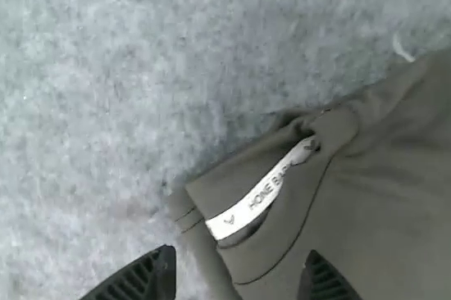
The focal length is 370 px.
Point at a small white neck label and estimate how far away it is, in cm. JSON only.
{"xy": [260, 193], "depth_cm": 15.3}
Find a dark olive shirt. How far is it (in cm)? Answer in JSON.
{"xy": [375, 205], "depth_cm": 15.0}
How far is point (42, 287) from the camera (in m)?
0.191
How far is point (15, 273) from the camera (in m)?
0.190
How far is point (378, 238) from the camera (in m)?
0.154
